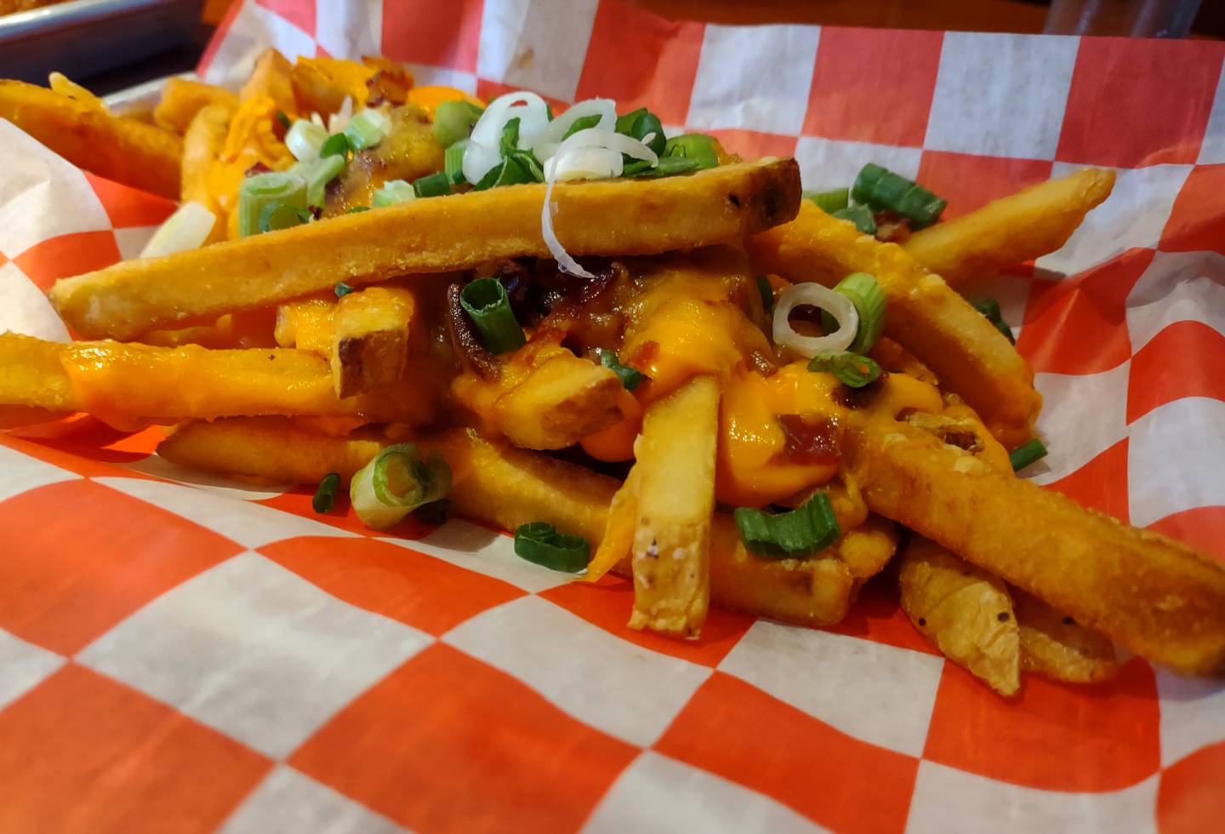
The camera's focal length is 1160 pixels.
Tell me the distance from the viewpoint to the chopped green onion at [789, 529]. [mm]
about 155 millimetres
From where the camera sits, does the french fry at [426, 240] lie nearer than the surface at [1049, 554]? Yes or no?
no
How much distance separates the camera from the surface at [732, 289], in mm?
about 169 millimetres
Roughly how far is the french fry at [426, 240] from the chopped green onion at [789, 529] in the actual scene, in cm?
about 6.5 centimetres
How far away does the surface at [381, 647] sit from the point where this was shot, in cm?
about 13.1 centimetres
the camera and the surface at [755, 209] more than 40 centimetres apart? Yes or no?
no
